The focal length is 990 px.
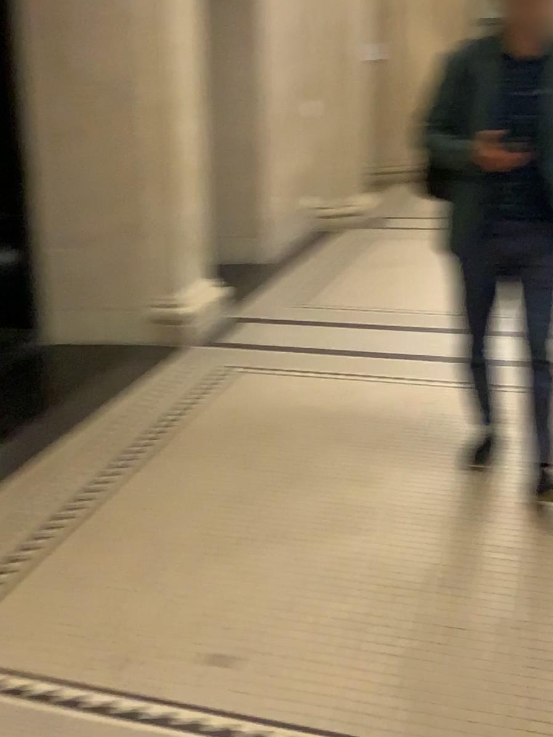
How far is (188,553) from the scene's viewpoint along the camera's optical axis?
10.6 ft

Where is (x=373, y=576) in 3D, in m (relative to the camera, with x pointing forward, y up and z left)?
(3.07, -0.64, -0.30)

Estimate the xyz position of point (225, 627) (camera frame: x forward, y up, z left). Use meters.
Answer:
(2.78, -0.72, 0.14)

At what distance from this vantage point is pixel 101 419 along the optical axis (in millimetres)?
4436

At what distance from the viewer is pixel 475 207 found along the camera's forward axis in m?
3.51

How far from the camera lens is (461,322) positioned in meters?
3.79

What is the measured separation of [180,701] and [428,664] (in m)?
0.66

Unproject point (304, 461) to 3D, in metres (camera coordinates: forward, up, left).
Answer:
(3.98, -0.37, -0.11)

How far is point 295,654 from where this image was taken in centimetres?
265

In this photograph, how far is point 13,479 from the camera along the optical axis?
3.79 meters

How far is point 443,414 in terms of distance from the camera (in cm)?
449

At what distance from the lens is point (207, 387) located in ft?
16.0

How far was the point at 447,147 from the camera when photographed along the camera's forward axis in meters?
3.48
